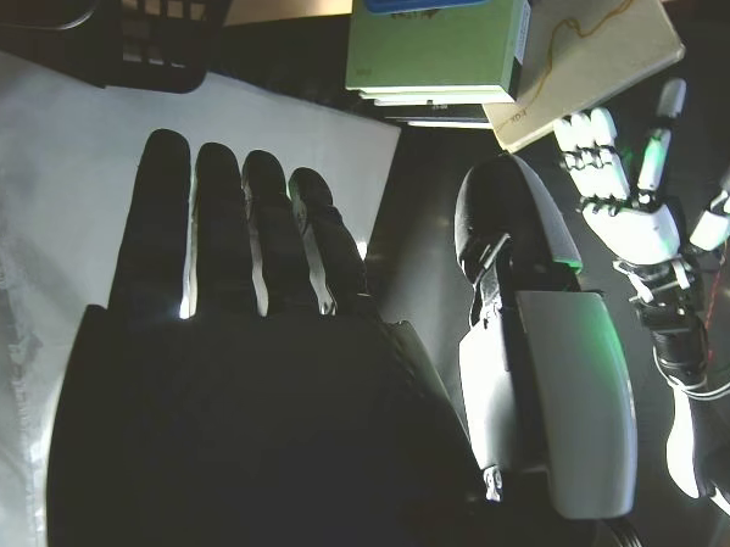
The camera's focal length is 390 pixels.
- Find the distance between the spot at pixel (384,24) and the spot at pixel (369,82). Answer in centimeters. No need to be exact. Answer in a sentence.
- The direct distance between the spot at pixel (384,24) and the spot at pixel (369,82) works out to 4 cm.
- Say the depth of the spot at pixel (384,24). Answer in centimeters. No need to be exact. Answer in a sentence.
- Measured from the camera, the spot at pixel (384,24) is 28 cm away.
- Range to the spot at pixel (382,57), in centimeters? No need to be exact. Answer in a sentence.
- The distance from the camera to the spot at pixel (382,57) comes out to 28 cm.
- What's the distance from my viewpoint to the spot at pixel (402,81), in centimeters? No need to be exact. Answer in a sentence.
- The camera is separated from the spot at pixel (402,81) by 28 cm.
